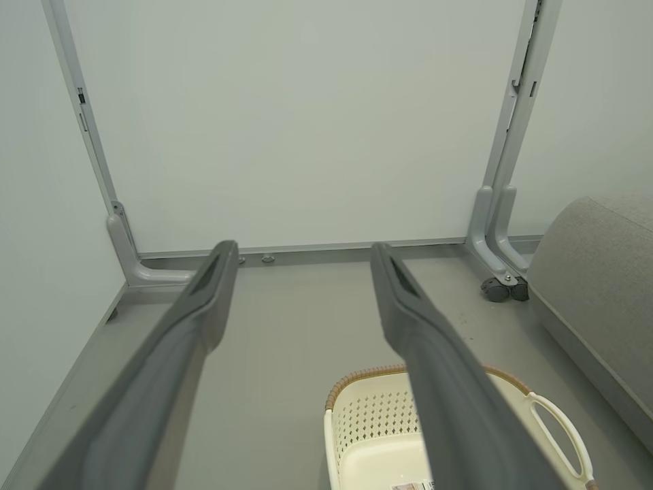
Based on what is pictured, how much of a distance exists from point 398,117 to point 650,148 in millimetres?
710

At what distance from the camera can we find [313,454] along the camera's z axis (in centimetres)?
54.2

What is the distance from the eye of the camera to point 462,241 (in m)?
0.994

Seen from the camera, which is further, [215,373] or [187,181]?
[187,181]

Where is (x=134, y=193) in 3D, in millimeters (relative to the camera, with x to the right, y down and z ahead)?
(-469, -126, 771)

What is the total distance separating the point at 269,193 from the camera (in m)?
0.829

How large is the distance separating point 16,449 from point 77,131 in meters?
0.521

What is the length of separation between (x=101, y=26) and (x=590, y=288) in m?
1.019

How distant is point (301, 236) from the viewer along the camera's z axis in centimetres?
90.9

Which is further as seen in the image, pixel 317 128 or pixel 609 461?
pixel 317 128

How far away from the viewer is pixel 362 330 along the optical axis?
77.2 cm

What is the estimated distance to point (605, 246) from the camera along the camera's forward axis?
0.580 meters

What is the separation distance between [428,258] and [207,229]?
640mm

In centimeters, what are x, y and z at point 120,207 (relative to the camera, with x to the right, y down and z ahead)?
(-50.6, -9.1, 77.4)

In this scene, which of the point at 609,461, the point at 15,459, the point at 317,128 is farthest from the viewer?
the point at 317,128

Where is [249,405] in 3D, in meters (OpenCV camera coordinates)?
(-0.140, 0.294, 0.604)

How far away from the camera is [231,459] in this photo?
20.71 inches

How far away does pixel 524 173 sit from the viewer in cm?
90.8

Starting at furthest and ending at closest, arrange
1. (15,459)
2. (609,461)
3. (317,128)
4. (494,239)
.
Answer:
(494,239)
(317,128)
(609,461)
(15,459)

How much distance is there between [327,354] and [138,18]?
776mm

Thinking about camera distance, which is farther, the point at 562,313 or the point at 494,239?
the point at 494,239

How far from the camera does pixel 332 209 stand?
0.879m

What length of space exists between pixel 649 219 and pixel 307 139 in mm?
631
